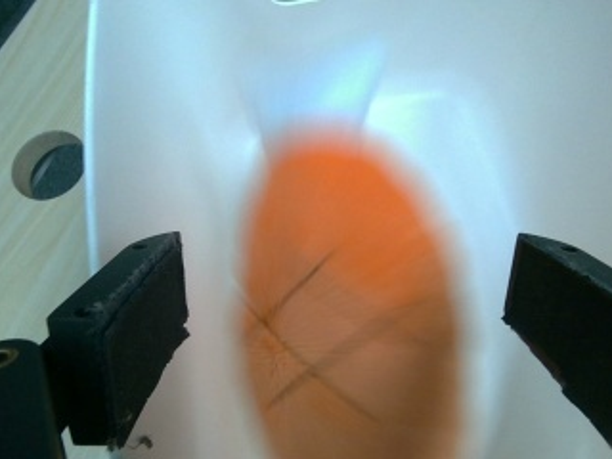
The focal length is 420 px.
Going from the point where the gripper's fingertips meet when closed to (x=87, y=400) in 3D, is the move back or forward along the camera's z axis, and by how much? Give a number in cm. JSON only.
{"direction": "back", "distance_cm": 4.7}

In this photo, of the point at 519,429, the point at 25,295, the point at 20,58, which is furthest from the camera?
the point at 20,58

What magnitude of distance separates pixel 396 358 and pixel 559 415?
0.09 m

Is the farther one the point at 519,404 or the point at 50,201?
the point at 50,201

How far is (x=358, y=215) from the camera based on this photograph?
250 millimetres

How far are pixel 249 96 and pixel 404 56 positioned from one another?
0.315 ft

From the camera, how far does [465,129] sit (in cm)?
25.8

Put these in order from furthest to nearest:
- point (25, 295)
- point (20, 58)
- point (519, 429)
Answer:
point (20, 58) → point (25, 295) → point (519, 429)

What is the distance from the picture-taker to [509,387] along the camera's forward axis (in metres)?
0.23

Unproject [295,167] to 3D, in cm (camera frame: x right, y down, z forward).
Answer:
(-0.6, -3.8, 25.5)

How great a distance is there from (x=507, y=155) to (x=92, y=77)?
23.3cm

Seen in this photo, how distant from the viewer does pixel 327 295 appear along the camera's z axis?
0.24 m

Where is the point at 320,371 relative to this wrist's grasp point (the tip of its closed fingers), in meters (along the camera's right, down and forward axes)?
(-0.003, 0.070, 0.113)

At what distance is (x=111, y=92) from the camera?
4.53 inches

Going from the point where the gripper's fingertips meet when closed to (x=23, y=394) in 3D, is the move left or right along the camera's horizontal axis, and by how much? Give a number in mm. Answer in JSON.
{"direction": "left", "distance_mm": 48}

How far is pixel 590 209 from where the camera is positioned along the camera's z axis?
24.4 centimetres

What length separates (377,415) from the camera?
0.729ft

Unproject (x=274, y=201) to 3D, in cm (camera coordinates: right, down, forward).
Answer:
(-1.9, -1.7, 24.9)

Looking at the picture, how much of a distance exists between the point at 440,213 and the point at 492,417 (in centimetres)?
11.8

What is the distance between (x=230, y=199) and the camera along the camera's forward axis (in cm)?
24.0

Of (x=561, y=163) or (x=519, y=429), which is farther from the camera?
(x=561, y=163)

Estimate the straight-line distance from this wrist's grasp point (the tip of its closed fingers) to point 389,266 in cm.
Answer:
13.5

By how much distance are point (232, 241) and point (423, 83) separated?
0.15m

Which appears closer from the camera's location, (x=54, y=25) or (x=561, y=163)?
(x=561, y=163)

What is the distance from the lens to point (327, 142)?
0.26 meters

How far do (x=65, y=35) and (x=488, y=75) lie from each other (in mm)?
294

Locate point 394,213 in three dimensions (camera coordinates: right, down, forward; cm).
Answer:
(5.4, -1.0, 25.2)
